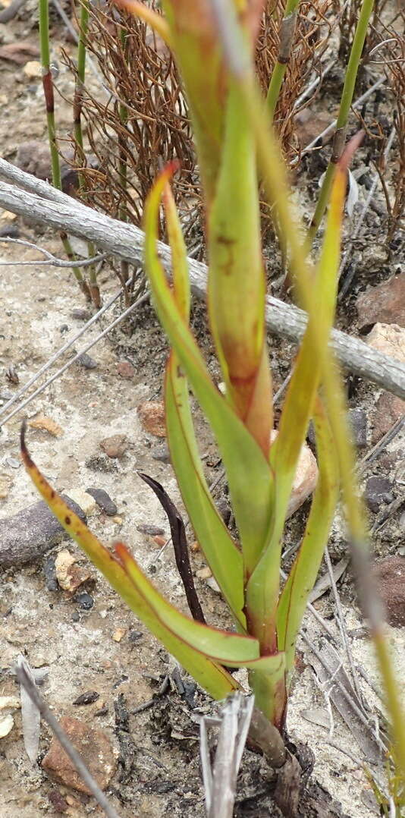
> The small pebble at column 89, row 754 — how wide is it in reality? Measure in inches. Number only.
0.6
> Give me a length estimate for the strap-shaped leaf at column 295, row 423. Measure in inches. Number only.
3.4
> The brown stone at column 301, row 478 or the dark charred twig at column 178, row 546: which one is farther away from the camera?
brown stone
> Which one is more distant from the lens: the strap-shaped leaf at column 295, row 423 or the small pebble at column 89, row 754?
small pebble
